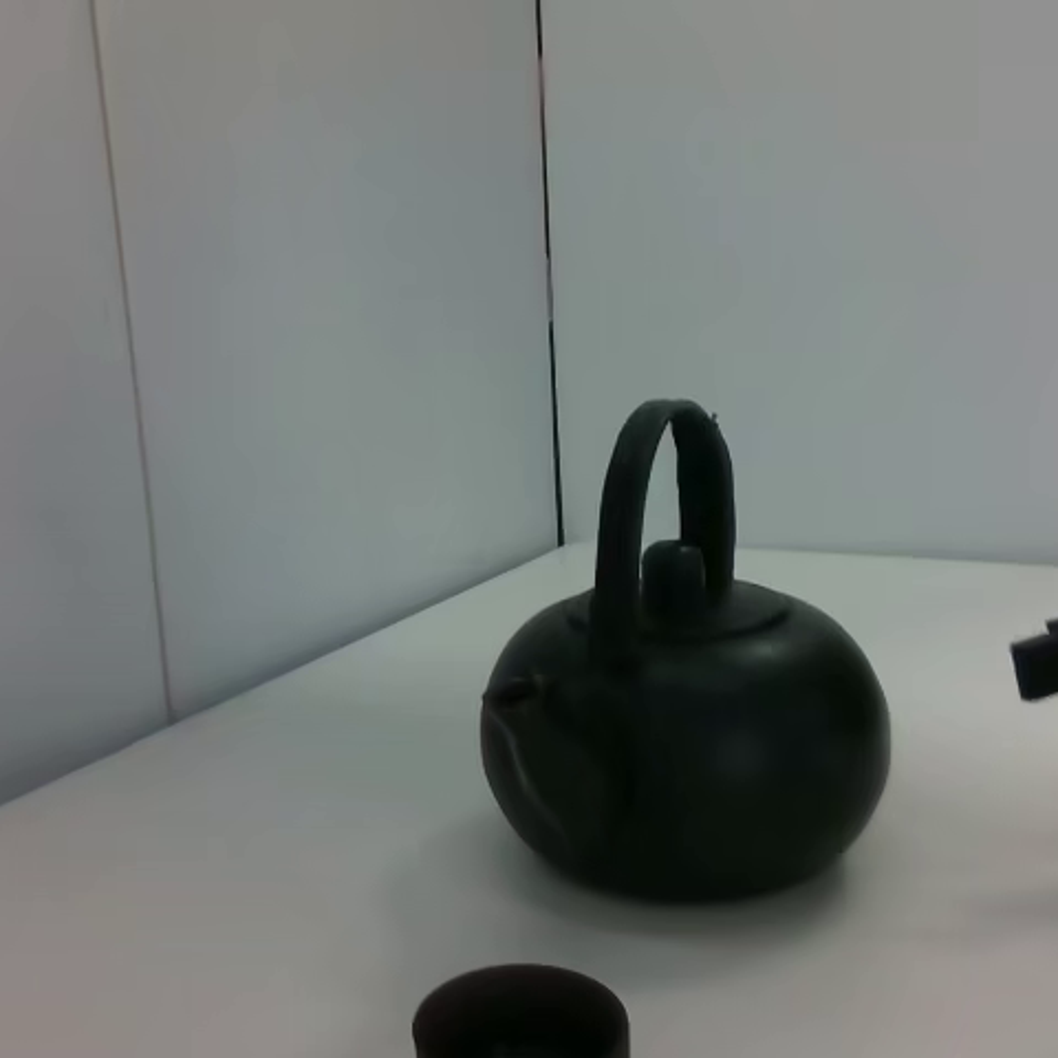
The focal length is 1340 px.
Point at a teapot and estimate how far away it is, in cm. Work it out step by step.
Position in the image: (686, 726)
Opposite edges: (492, 790), (793, 599)
Span in pixels = sqrt((793 - 492)^2 + (790 - 599)^2) = 356 px
True span ≈ 11.8 cm
Depth = focal length * true span / span in pixels = 1340 * 11.8 / 356 = 44.4 cm
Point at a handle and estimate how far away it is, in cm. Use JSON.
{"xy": [706, 463], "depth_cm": 46.2}
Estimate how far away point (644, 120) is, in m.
0.869
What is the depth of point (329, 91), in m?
0.710
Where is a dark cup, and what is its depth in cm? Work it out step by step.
Position in the image: (505, 1012)
Opposite edges: (419, 1011), (624, 1011)
Span in pixels = 624 - 419 = 205 px
True span ≈ 5.0 cm
Depth = focal length * true span / span in pixels = 1340 * 5.0 / 205 = 32.7 cm
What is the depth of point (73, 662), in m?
0.599
